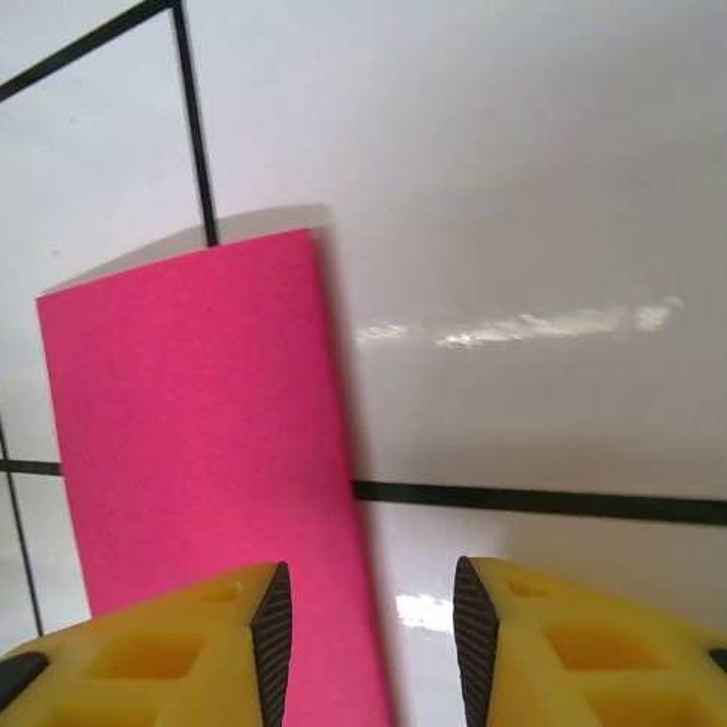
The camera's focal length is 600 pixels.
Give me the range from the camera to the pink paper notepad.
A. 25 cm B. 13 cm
B.

